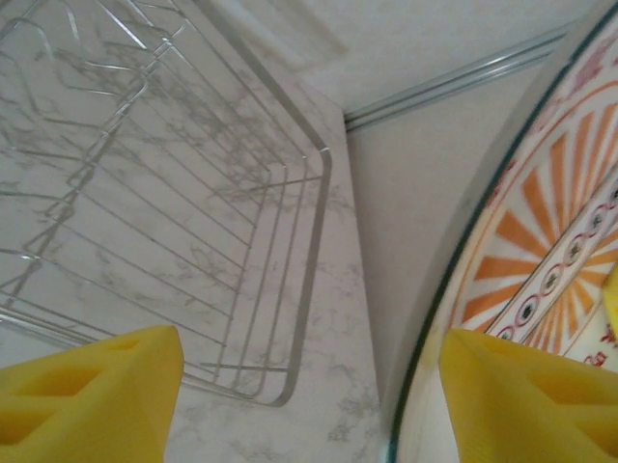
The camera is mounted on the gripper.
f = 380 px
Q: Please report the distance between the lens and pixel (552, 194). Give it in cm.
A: Close to 10.0 cm.
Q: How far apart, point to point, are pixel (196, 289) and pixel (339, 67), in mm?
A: approx 472 mm
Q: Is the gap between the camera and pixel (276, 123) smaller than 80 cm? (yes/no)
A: Yes
